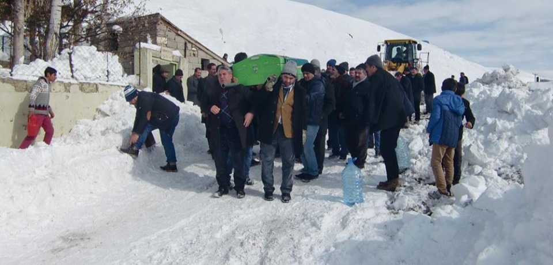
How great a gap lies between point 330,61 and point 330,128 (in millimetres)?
1418

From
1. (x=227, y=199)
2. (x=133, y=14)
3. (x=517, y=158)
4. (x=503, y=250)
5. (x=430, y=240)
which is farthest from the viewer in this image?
(x=133, y=14)

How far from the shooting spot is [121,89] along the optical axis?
8.68 m

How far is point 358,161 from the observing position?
6230 millimetres

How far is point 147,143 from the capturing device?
7.11 metres

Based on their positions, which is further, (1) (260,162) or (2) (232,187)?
(1) (260,162)

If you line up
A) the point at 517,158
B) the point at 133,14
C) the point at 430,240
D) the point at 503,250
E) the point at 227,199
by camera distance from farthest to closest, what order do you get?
the point at 133,14
the point at 517,158
the point at 227,199
the point at 430,240
the point at 503,250

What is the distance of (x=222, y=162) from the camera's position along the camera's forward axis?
18.2ft

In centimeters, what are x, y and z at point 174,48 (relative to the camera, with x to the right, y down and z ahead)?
(-487, -402, 1884)

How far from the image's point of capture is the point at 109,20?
13.6 metres

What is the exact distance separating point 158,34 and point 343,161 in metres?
13.9

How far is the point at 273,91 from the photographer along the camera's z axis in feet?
17.3

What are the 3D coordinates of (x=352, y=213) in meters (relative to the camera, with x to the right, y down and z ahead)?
(0.87, 0.92, 4.49)

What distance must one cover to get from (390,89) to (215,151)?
259 cm

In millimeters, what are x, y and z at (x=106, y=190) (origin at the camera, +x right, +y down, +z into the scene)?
(-2571, 874, 5938)

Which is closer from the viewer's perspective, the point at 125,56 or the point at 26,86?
the point at 26,86

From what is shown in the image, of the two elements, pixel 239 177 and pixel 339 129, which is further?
pixel 339 129

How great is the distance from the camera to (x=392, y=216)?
14.4 feet

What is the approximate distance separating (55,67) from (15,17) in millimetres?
2426

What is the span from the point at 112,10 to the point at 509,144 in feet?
40.5

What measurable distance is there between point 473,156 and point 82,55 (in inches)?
299

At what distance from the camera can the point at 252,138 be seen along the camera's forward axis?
5.62 meters

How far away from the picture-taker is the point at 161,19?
18.2 metres
